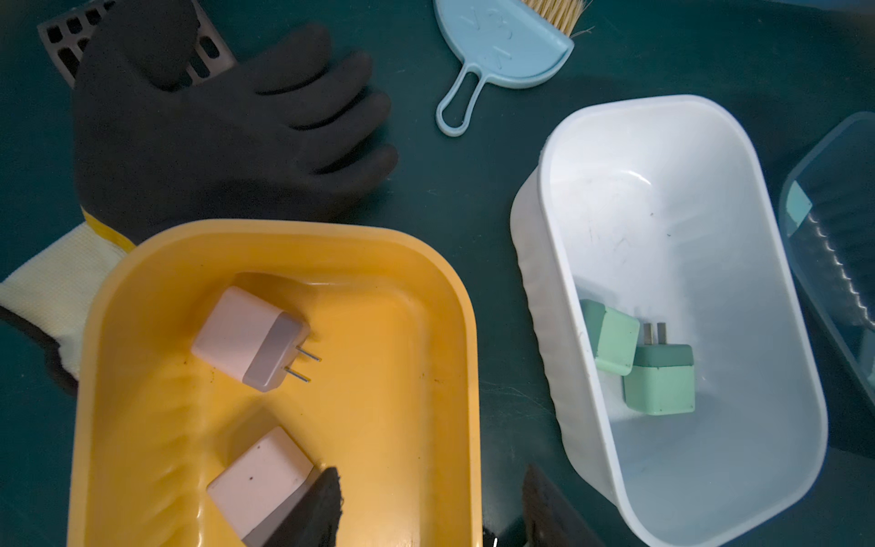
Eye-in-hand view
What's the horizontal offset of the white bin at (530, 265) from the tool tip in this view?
right 6.3 cm

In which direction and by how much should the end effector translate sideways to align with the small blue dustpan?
right 5.4 cm

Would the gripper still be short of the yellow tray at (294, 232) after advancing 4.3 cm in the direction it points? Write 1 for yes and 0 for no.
1

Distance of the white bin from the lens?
19.7 cm

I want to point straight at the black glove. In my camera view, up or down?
up

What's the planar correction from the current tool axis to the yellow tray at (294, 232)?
left 6.4 cm / up 4.7 cm

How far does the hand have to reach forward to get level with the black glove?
12.4 cm

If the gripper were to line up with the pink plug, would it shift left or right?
left

